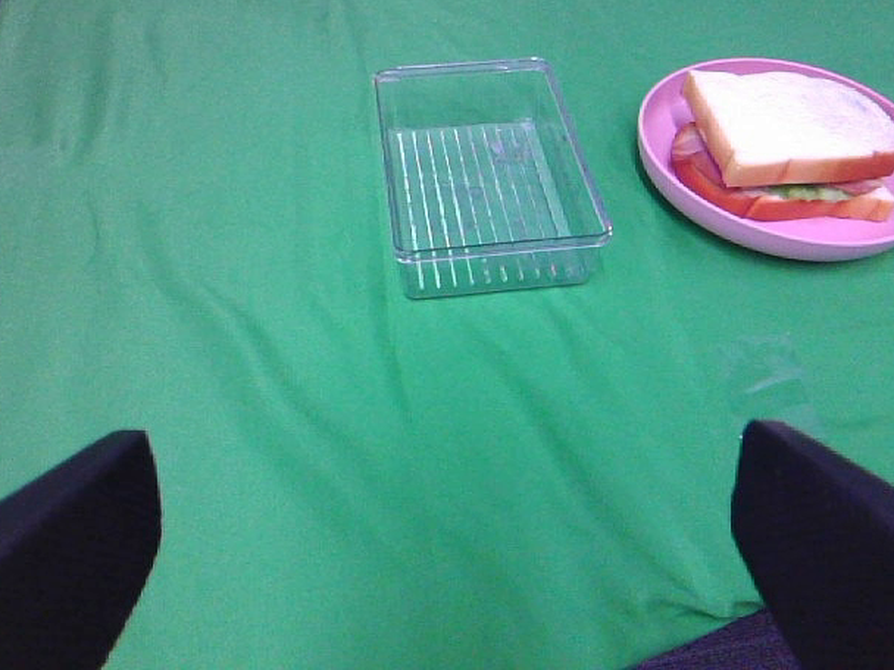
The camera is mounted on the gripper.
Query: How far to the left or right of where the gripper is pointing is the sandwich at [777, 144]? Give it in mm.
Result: I need to move sideways to line up with the sandwich at [777, 144], and the move is 224 millimetres right.
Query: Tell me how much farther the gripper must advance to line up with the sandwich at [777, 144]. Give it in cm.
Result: Only counting the approach direction, the sandwich at [777, 144] is forward of the fingertip plane by 38 centimetres.
